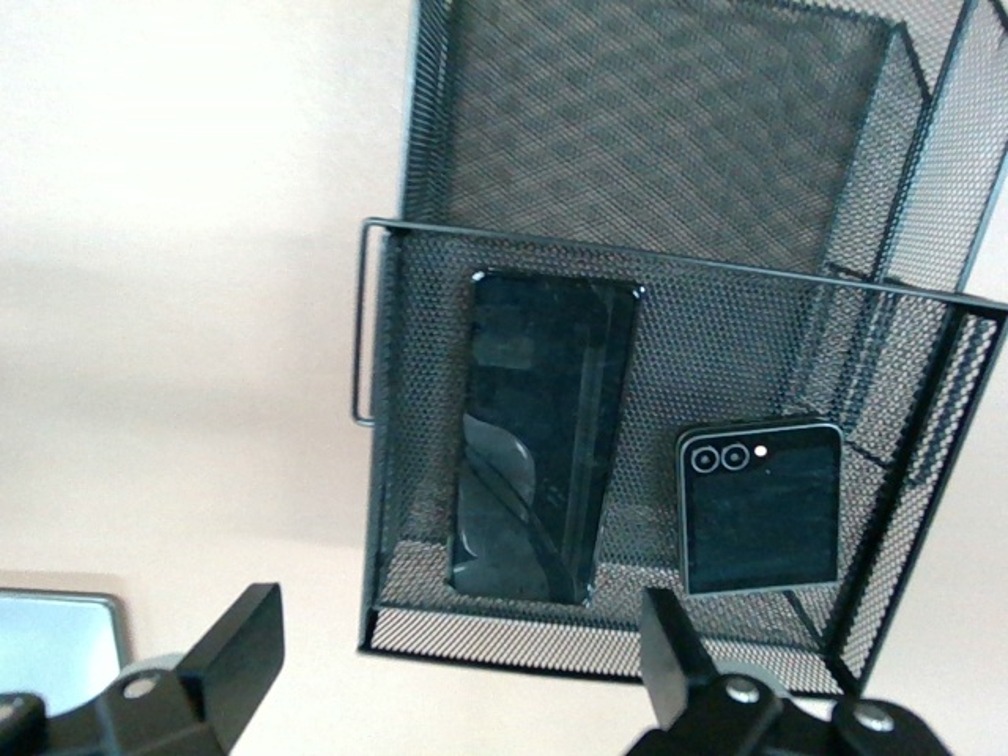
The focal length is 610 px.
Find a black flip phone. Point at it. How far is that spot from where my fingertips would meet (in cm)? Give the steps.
Where the fingertips would meet: at (467, 602), depth ~ 16.4 cm
Black flip phone: at (758, 481), depth ~ 26.9 cm
Forward = object depth - fingertip depth = 26.9 - 16.4 = 10.5 cm
Right of the fingertips ~ 12.2 cm
Down from the fingertips ~ -1.5 cm
Straight-line distance = sqrt(forward**2 + right**2 + down**2) = sqrt(10.5**2 + 12.2**2 + (-1.5)**2) = 16.2 cm
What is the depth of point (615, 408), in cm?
26.5
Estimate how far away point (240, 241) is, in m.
0.375
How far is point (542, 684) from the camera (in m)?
0.487
